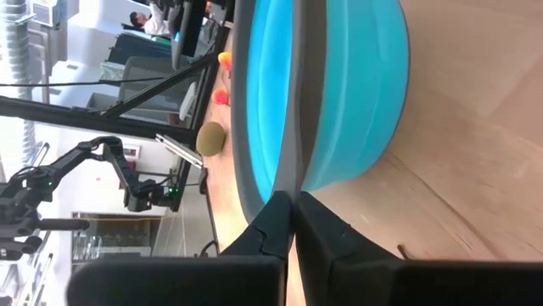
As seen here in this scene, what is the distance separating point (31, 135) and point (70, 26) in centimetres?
183.2

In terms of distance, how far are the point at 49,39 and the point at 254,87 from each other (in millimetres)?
5596

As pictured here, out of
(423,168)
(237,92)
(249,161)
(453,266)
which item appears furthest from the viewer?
(237,92)

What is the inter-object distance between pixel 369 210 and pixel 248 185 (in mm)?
92

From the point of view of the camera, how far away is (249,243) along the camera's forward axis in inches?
2.51

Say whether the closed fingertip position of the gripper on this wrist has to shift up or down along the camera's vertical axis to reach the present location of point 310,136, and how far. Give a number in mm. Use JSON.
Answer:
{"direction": "up", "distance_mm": 26}

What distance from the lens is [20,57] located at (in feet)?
12.76

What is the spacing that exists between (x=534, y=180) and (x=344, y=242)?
0.379 feet

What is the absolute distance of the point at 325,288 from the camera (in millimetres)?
64

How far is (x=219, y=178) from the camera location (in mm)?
540

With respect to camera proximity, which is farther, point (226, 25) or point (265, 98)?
point (226, 25)

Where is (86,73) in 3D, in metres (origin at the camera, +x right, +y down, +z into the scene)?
(-3.119, -1.395, 4.697)

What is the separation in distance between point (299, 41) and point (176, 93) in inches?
73.23

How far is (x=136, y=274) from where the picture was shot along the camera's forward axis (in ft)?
0.11

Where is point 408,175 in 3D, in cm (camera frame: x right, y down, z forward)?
(9.0, 1.3, 17.6)

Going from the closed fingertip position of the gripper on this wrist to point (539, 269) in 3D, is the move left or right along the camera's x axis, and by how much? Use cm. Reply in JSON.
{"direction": "right", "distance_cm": 2.2}

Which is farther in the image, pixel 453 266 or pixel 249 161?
pixel 249 161

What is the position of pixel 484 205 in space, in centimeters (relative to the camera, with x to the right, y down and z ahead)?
(10.8, 2.5, 13.7)

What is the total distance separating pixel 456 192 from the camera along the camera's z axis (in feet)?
0.49

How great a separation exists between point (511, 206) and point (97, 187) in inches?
208.47

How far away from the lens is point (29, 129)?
13.012 ft

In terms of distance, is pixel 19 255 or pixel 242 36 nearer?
pixel 242 36

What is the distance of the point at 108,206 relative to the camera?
4679 mm

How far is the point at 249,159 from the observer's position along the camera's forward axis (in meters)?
0.24

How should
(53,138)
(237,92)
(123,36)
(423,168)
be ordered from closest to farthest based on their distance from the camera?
(423,168) < (237,92) < (53,138) < (123,36)

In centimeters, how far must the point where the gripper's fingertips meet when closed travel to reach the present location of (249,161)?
12.9

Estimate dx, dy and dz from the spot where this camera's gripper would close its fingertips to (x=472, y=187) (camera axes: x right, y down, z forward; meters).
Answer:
(0.096, -0.002, 0.034)
